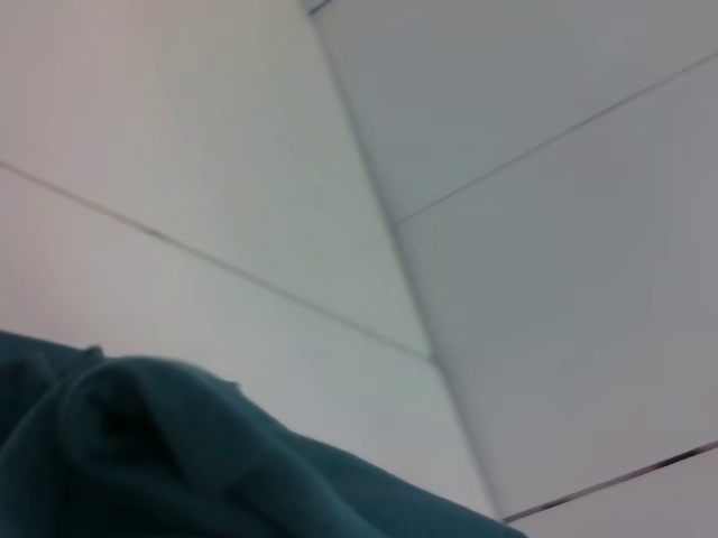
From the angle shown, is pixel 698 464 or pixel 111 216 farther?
pixel 698 464

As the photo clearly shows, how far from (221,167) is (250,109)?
0.138 m

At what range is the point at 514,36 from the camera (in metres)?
0.872

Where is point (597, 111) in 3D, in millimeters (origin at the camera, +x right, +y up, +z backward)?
(286, 189, -803)

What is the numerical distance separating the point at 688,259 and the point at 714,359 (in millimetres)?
106

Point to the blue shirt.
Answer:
(167, 458)

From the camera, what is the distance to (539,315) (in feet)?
2.562

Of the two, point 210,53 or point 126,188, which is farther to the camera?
point 210,53

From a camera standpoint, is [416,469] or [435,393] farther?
[435,393]

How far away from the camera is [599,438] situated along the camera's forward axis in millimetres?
720

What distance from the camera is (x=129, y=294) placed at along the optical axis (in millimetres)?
363

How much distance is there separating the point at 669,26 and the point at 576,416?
1.490 ft

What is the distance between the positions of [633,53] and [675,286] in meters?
0.279

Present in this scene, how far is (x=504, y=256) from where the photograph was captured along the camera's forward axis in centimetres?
81.7

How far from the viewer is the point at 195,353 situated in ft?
1.282

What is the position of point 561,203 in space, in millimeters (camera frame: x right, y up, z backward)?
(244, 82, -798)

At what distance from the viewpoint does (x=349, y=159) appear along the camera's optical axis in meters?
0.891

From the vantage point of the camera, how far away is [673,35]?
30.74 inches
